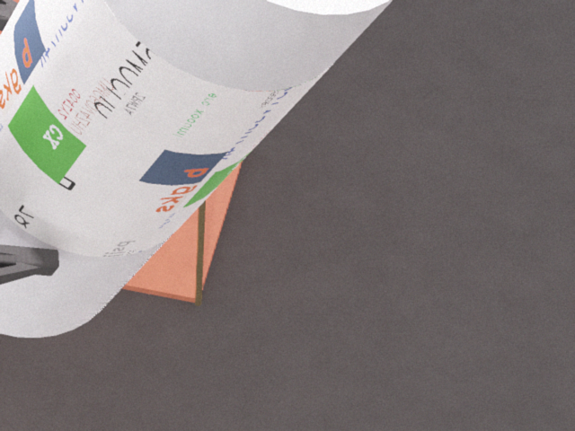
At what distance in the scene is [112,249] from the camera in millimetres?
475

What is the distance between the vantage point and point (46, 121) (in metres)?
0.43

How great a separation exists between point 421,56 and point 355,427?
0.72 m

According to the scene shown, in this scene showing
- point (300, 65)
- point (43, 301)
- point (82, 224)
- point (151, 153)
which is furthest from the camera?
point (43, 301)

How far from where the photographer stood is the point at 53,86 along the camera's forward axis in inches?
16.34

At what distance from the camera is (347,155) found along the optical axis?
80.06 inches

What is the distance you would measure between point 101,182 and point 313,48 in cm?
9.4

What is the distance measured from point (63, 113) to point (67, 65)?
0.02m

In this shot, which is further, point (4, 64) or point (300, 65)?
point (4, 64)

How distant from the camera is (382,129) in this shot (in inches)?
81.79

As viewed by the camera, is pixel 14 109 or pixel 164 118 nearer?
pixel 164 118

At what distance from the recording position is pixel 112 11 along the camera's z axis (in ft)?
1.24

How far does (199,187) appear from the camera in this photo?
44.8 centimetres

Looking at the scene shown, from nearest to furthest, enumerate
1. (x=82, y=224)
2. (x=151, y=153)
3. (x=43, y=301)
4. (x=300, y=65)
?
(x=300, y=65) < (x=151, y=153) < (x=82, y=224) < (x=43, y=301)

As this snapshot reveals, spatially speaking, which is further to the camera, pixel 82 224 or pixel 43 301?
pixel 43 301

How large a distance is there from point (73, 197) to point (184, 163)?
0.04 meters

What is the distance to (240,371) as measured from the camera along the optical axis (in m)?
1.75

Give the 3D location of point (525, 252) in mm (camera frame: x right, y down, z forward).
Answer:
(326, 51, 1925)

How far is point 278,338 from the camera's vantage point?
5.878 feet

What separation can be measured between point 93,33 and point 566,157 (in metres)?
1.74

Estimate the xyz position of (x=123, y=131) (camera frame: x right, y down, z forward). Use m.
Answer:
(-0.048, -0.025, 0.411)

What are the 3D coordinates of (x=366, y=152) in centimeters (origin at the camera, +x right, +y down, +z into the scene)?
(11.4, -9.2, 204.2)

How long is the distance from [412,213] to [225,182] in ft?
0.87
